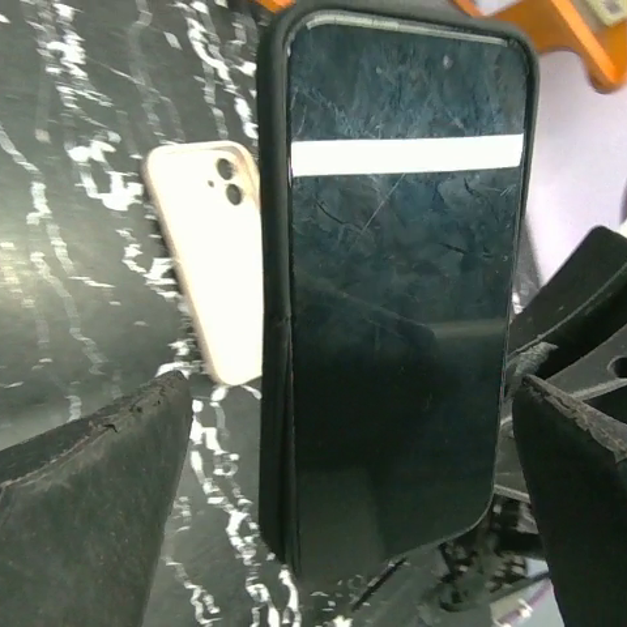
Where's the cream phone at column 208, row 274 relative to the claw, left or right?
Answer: Left.
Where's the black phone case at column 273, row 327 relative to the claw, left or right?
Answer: Left.
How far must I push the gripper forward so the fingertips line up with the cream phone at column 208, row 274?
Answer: 166mm.
